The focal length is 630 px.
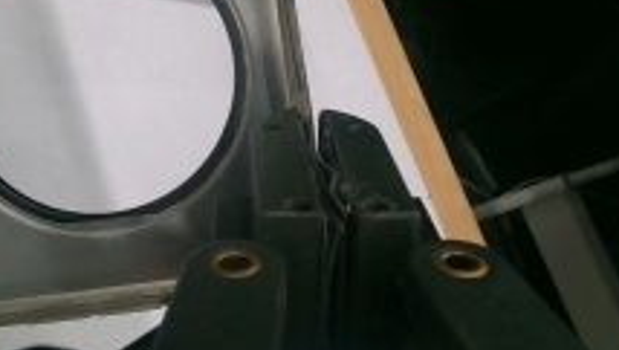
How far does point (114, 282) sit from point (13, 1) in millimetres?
171

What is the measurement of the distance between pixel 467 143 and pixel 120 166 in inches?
70.88

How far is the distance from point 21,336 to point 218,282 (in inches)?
6.13

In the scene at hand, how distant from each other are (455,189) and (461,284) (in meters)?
0.446

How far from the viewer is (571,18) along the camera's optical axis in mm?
1639

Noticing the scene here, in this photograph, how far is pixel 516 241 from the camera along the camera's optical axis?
6.496ft

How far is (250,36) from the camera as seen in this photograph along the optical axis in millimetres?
95

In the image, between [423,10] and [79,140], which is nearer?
[79,140]

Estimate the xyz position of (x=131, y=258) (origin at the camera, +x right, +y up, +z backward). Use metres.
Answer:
(-0.030, -0.014, -0.106)

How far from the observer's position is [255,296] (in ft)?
0.208

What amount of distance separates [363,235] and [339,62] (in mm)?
337

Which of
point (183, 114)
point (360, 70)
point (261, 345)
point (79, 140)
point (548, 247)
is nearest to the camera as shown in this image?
point (261, 345)

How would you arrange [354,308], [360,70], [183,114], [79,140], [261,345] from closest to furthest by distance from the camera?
[261,345], [354,308], [79,140], [183,114], [360,70]

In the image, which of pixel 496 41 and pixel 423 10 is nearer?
pixel 496 41

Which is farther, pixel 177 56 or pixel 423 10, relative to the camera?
pixel 423 10

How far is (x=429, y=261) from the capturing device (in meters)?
0.071

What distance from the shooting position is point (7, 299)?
3.97 inches

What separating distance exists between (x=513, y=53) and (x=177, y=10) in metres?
1.554

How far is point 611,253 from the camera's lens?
1778 mm

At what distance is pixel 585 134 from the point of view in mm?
1613

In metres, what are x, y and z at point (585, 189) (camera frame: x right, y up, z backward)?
(0.680, -0.032, -1.626)

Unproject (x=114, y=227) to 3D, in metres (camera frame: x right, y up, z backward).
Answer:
(-0.033, -0.009, -0.104)

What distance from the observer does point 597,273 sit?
5.410 ft
